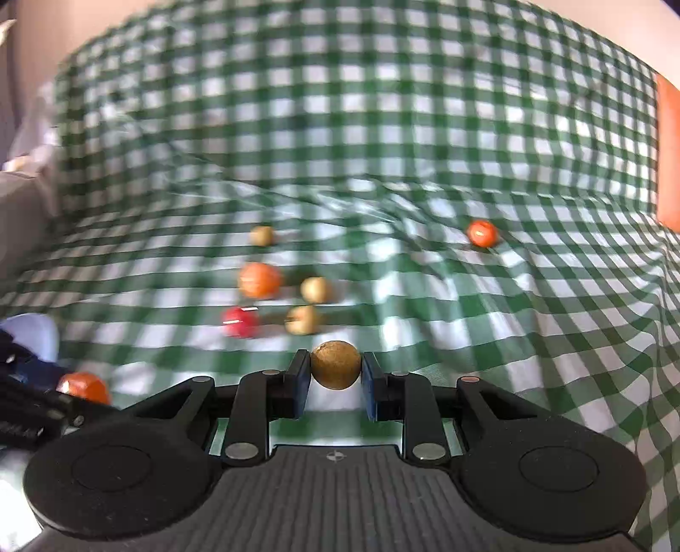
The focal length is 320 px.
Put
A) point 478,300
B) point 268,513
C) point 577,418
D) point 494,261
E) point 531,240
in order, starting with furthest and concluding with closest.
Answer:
point 531,240 → point 494,261 → point 478,300 → point 577,418 → point 268,513

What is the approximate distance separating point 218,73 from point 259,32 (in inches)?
4.04

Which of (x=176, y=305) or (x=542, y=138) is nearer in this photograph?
(x=176, y=305)

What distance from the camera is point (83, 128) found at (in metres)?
0.445

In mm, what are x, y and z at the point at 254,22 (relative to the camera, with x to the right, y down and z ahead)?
(-141, -454, 396)

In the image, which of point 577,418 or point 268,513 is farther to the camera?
point 577,418

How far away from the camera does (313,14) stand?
395 mm

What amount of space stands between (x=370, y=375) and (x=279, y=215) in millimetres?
372

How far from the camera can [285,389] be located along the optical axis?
9.5 centimetres

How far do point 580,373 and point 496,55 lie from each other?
53.8cm

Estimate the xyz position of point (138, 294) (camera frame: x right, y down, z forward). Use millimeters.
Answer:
(-232, 12, 321)

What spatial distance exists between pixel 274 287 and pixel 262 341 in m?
0.059

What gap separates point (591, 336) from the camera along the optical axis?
253mm

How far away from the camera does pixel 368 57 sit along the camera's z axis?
17.13 inches

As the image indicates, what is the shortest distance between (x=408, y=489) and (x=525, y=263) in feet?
1.229

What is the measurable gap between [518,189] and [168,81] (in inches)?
26.03

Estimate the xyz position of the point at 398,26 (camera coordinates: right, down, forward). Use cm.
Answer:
(10.7, -44.2, 40.5)

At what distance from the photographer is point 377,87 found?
0.457 m

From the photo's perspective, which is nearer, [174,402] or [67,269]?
[174,402]

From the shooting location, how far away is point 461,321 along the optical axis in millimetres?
282

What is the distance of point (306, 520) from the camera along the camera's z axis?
0.040 metres

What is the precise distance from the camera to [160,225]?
1.439ft

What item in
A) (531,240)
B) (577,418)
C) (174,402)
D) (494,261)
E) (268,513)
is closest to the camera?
(268,513)
